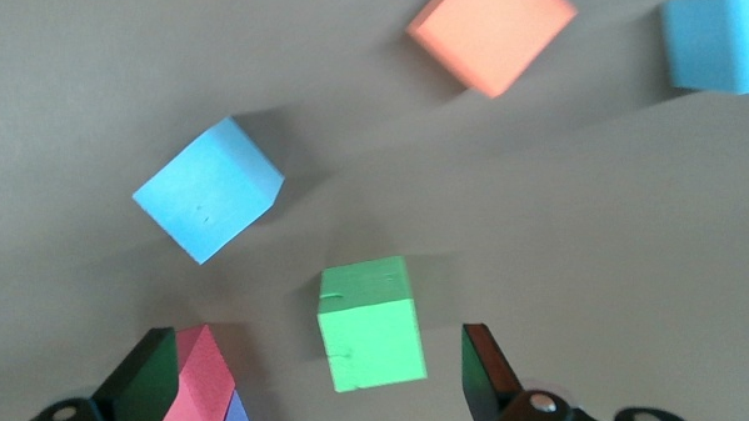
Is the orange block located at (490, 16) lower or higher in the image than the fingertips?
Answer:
higher
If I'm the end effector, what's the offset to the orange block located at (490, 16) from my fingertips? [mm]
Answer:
right 87 mm, up 124 mm, forward 113 mm
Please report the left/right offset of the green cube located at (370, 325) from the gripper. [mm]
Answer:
right 24 mm
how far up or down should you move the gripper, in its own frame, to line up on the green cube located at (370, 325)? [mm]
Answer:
down 62 mm
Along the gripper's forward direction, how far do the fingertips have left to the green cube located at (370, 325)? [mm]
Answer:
135 mm
